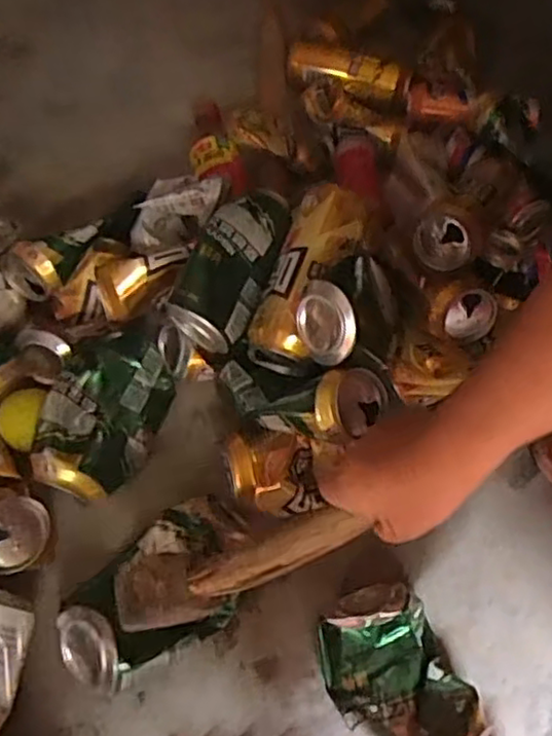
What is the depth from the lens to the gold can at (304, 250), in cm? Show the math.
Opposite edges: (345, 188), (272, 368)
True size across the view ≈ 16.2 cm
Size in the image = √((345 - 272)² + (368 - 188)²) = 194 px
Focal length ≈ 680 px
Depth = focal length × true size / size in the image = 680 × 16.2 / 194 = 56.8 cm
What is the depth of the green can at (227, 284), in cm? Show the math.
Opposite edges: (267, 190), (194, 349)
True size across the view ≈ 15.0 cm
Size in the image = √((267 - 194)² + (349 - 190)²) = 175 px
Depth = focal length × true size / size in the image = 680 × 15.0 / 175 = 58.3 cm
